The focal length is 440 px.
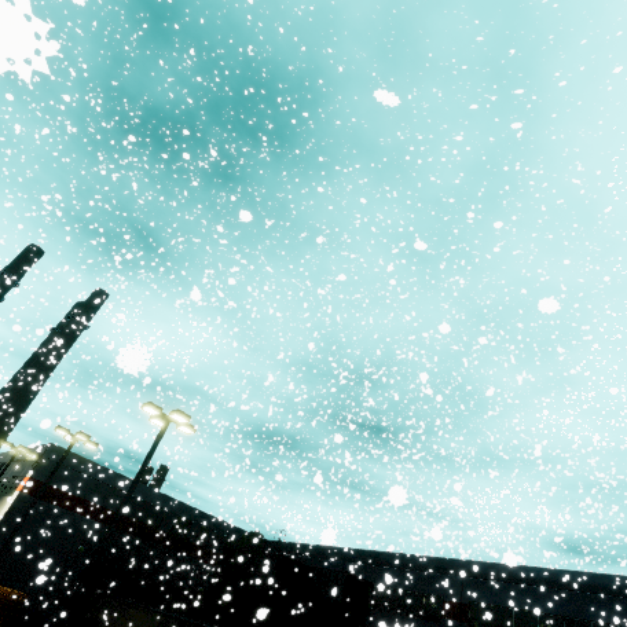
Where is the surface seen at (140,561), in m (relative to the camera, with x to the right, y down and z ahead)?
(-13.24, 19.44, 39.04)

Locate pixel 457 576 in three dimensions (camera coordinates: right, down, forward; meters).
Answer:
(10.17, 17.68, 31.00)

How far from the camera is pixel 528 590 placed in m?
27.6

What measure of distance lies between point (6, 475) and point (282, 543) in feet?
79.9

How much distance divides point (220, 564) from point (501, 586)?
1851cm

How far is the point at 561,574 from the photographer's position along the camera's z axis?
87.1ft

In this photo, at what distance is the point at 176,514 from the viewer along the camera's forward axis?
4169 cm

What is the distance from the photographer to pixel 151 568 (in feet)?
129

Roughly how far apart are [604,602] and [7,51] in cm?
3345

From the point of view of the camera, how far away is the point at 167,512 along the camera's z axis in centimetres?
4097

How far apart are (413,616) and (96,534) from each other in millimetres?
24276

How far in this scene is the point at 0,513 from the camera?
34325mm

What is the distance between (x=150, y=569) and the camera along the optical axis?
3920cm

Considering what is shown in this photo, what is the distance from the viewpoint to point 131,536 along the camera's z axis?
3896cm

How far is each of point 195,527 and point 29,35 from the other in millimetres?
46838

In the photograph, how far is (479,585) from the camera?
98.0 ft

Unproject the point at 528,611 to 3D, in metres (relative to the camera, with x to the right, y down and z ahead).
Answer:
(13.26, 17.68, 27.10)
